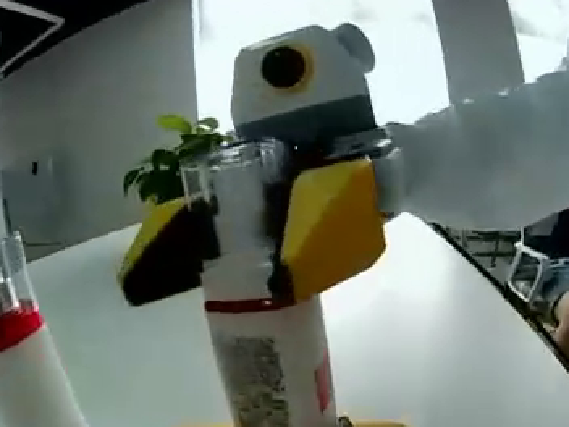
Estimate the real-world distance between the white table near column 467, row 359 and the bottle near column 272, row 393. Tell me briefly. -> 26.5 centimetres
Estimate the real-world distance between point column 353, row 359 and the leafy plant near column 172, row 159. Tell me briefly. -> 72.1 centimetres
Estimate the real-world distance between point column 484, row 240 and point column 275, row 23. Tell me briefly. -> 208.7 centimetres
